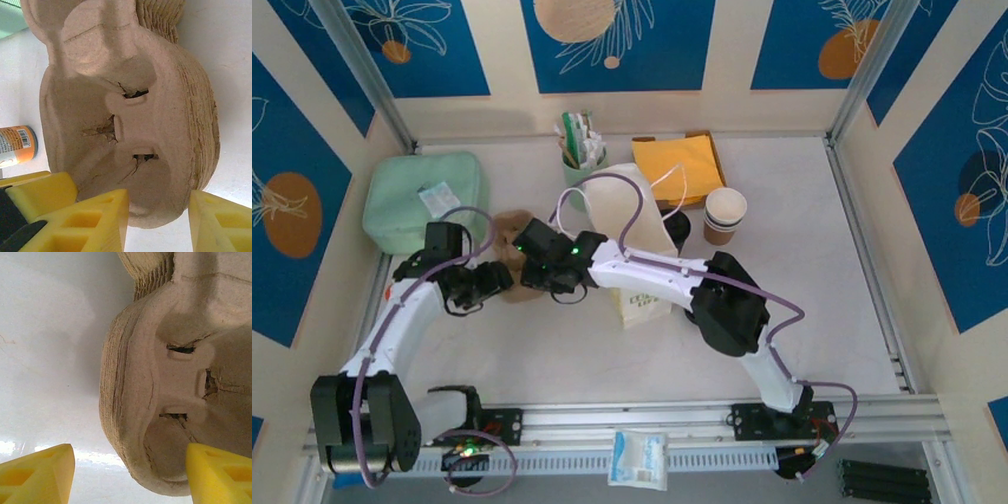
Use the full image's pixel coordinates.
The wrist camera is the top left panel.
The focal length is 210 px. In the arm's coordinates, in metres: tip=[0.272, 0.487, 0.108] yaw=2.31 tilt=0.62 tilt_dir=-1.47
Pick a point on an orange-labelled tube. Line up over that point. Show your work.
Orange-labelled tube: pixel (10, 148)
Going straight down, the gripper lands at: (164, 195)
Error right in the picture ≈ -0.250 m
Error up in the picture ≈ -0.016 m (as if seen from straight overhead; perspective puts the point's pixel above the landing spot)
Picture right, in the arm's axes = (cos(yaw), sin(yaw)) = (cos(2.31), sin(2.31)) = (-0.674, 0.739)
Picture up, in the arm's axes = (-sin(yaw), cos(yaw)) = (-0.739, -0.674)
Move = error right × picture right + error up × picture up = -0.250 × (-0.674, 0.739) + (-0.016) × (-0.739, -0.674) = (0.180, -0.174) m
Goal = tip + move = (0.272, 0.487) + (0.180, -0.174) = (0.452, 0.313) m
Distance to move = √(0.180² + (-0.174)²) = 0.250 m
Lined up already (within 0.02 m)? 0.250 ≥ 0.02, so no
